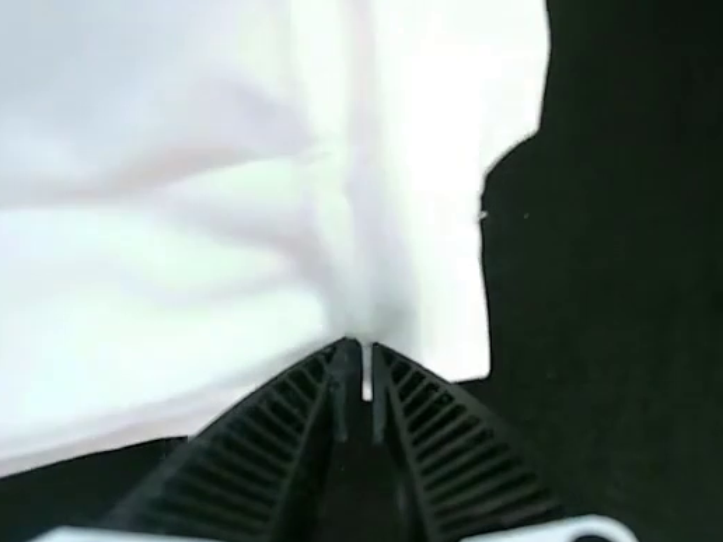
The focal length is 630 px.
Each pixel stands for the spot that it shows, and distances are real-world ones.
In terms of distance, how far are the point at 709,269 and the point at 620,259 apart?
1.9 cm

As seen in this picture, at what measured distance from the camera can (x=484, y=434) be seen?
9.9 cm

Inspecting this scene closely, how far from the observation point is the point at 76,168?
12.6 centimetres

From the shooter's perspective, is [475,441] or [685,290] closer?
[475,441]

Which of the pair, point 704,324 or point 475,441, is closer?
point 475,441

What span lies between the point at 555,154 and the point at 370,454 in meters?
0.079

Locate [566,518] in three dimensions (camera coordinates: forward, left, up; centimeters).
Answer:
(8.2, -2.6, -3.1)

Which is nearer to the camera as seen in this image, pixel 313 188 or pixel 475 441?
pixel 475 441

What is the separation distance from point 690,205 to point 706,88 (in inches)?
0.97

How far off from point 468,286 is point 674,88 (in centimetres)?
6.0

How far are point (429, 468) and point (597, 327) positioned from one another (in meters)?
0.066

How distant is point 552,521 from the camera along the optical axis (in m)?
0.082

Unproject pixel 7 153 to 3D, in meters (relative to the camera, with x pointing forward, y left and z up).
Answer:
(0.126, 0.069, 0.023)

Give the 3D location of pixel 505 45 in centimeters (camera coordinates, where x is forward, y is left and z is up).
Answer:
(12.7, -2.9, 4.6)

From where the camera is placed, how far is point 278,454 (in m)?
0.098

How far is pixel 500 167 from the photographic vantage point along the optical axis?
0.442 ft

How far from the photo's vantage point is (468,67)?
127 mm

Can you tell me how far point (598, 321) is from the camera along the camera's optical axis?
0.140m

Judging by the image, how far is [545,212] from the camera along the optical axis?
0.452 ft

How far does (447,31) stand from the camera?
12.6 centimetres

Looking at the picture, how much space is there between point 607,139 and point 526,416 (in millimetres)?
64
